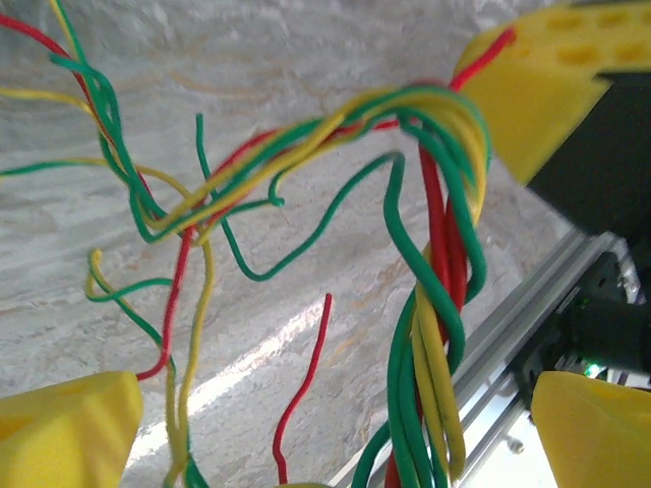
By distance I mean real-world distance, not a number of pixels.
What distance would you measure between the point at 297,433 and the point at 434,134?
201 millimetres

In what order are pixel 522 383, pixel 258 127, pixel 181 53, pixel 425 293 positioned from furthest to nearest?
pixel 522 383, pixel 258 127, pixel 181 53, pixel 425 293

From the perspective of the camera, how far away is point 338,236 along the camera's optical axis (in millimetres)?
241

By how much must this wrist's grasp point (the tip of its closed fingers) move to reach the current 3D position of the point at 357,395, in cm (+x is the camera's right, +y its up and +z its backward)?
(1.6, -6.0, -15.6)

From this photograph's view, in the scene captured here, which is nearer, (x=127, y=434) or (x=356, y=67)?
(x=127, y=434)

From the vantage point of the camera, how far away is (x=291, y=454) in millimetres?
224

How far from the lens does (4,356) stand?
0.512 ft

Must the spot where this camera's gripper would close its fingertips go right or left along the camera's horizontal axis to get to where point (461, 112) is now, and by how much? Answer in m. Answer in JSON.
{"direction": "right", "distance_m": 0.024}

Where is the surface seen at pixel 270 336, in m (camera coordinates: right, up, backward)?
(-0.033, -0.050, -0.217)

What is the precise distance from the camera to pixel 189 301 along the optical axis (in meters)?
0.194

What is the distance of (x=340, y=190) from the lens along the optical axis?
23.9cm

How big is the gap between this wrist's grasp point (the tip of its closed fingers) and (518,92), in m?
0.092

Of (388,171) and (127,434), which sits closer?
(127,434)

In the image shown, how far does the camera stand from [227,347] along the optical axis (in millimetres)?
205

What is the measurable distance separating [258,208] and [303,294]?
0.179ft

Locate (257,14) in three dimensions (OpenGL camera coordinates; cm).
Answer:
(-3.9, 12.4, -21.3)

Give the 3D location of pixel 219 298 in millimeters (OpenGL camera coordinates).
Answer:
(-56, -27, -202)

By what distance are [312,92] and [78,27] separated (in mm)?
116

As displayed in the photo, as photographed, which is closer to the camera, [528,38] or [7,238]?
[528,38]

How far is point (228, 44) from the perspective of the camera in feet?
0.671

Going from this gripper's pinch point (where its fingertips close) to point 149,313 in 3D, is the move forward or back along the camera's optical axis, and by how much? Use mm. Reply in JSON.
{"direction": "forward", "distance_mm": 92}

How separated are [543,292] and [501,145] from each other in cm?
29.5

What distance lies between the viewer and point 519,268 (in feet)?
1.125

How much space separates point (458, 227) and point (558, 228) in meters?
0.364

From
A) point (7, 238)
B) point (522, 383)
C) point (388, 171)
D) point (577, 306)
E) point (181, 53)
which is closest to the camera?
point (7, 238)

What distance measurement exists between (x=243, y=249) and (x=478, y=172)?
15.5cm

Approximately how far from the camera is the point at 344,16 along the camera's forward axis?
244mm
